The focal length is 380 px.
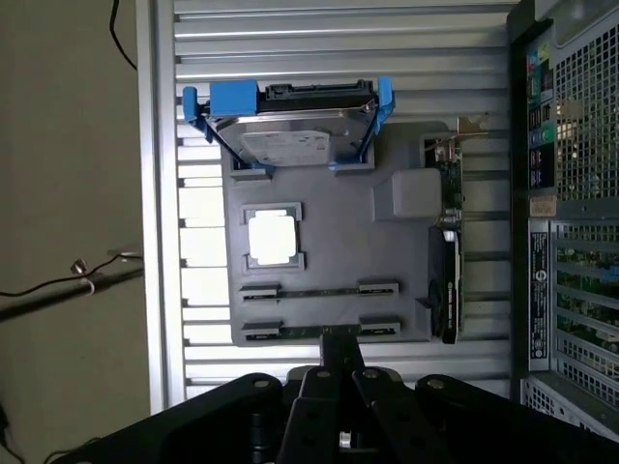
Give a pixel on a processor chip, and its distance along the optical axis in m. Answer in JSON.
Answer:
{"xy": [270, 238], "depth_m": 0.351}

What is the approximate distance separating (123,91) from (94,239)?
0.491 meters

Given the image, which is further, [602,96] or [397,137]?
[397,137]

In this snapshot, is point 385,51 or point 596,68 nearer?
point 596,68

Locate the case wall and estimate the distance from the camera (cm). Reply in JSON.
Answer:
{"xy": [571, 192], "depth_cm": 29.0}

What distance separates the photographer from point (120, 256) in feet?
4.031

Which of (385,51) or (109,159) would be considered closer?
(385,51)

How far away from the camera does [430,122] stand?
36.0cm

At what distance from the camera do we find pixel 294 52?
367 millimetres

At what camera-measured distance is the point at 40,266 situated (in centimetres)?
125.5

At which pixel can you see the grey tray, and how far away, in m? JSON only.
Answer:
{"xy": [330, 232], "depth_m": 0.362}

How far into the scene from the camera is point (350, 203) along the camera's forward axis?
1.186 ft

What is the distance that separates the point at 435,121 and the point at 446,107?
19mm

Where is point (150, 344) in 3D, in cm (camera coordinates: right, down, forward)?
(-15.8, 10.8, 37.8)

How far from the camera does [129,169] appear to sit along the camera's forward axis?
1229 millimetres

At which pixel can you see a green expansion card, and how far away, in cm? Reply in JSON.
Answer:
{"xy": [446, 242], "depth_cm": 29.0}

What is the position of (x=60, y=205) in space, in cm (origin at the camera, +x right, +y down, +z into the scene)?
(-82.0, -10.2, 124.5)

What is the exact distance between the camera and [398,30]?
0.363m

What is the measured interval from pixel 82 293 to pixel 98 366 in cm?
86.8

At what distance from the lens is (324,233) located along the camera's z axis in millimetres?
363

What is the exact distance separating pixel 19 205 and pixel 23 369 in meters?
0.549
